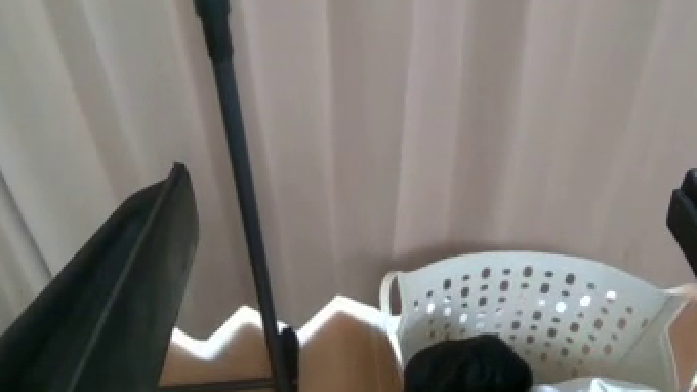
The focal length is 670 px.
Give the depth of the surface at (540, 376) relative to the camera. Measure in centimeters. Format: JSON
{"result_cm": 122.9}
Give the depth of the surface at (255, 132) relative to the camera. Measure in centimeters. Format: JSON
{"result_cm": 103.1}
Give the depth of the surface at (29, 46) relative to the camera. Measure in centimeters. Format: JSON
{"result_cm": 93.6}
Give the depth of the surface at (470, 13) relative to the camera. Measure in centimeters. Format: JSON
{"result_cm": 94.6}
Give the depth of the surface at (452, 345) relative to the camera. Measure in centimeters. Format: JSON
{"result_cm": 83.6}
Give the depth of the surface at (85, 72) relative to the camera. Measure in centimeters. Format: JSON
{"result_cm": 96.8}
